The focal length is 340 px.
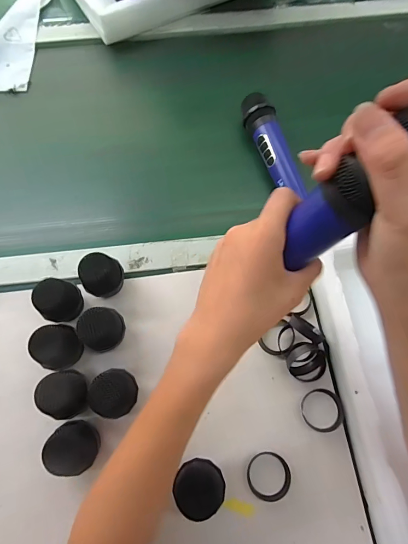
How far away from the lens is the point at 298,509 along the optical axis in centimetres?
34.5

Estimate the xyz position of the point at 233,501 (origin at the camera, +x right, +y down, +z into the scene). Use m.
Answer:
(0.030, 0.239, 0.350)

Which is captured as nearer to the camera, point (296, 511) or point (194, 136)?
point (296, 511)

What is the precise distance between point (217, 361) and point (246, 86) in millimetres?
696

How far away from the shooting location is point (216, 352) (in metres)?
0.233

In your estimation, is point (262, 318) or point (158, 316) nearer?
point (262, 318)

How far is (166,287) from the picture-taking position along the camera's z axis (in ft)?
1.351

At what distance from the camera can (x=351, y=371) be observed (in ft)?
1.134

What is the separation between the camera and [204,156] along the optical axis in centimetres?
83.7

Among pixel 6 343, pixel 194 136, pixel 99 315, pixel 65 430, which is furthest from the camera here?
pixel 194 136

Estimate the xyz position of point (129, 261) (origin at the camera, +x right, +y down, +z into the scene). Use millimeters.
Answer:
(-96, -14, 435)

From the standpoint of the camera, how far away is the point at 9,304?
0.413m

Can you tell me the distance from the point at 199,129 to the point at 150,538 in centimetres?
76.2

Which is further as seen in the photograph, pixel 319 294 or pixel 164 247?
pixel 164 247

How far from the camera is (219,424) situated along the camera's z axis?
0.371 meters

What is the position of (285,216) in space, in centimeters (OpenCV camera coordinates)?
(5.7, -3.9, 23.8)

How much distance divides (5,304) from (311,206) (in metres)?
0.377

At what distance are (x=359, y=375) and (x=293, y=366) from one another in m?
0.067

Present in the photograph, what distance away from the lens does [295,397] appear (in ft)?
1.242

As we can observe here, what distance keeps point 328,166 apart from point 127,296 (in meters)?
0.289

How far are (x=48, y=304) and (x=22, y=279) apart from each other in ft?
0.296

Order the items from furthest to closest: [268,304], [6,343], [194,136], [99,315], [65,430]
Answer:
1. [194,136]
2. [6,343]
3. [99,315]
4. [65,430]
5. [268,304]

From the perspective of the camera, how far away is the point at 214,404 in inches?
14.87
